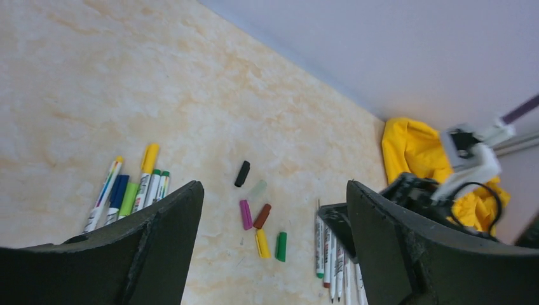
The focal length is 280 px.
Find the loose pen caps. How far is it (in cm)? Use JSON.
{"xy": [262, 216], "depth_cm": 40.4}
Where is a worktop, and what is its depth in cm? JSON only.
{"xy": [95, 76], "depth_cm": 35.1}
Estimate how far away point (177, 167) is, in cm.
36.9
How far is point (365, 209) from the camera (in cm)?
11.6
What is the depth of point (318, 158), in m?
0.529
